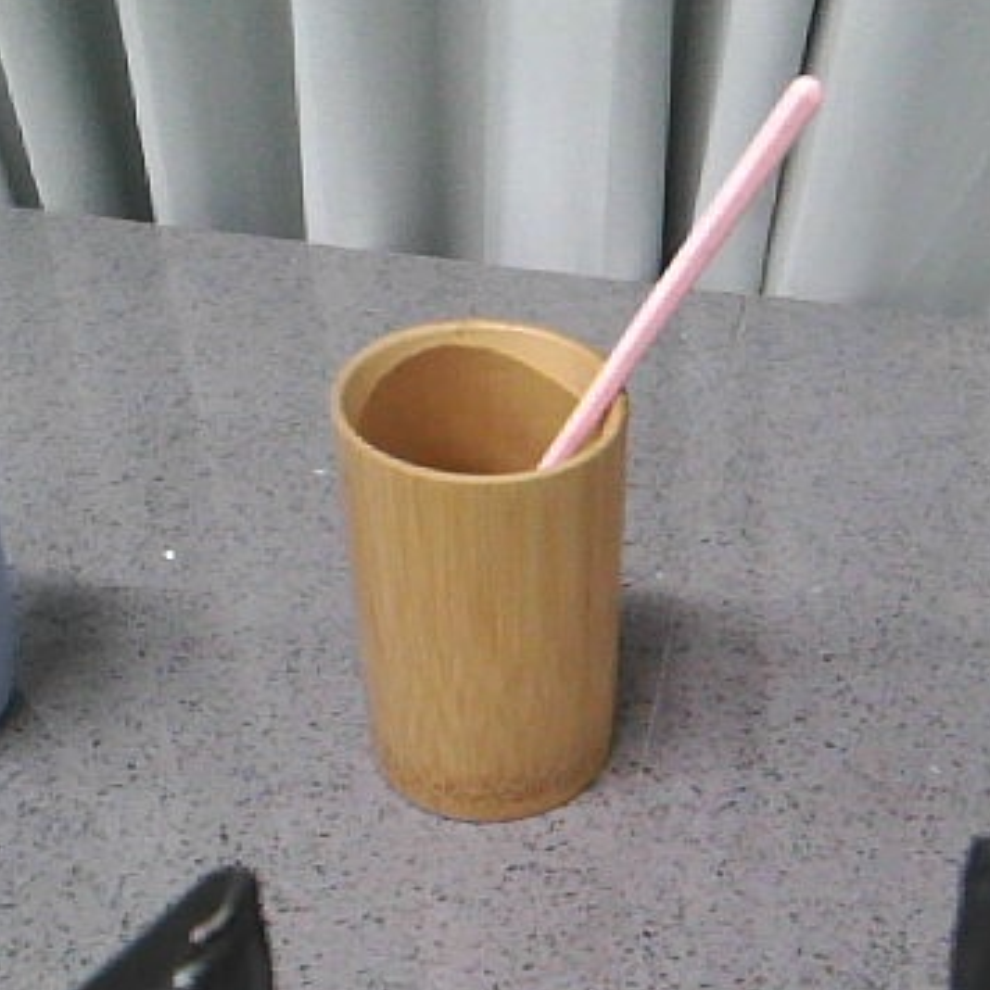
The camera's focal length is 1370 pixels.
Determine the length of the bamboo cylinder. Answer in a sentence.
It's 14.8 centimeters long.
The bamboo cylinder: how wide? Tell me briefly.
Looks like 7.3 centimeters.
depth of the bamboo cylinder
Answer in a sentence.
That's 34.6 centimeters.
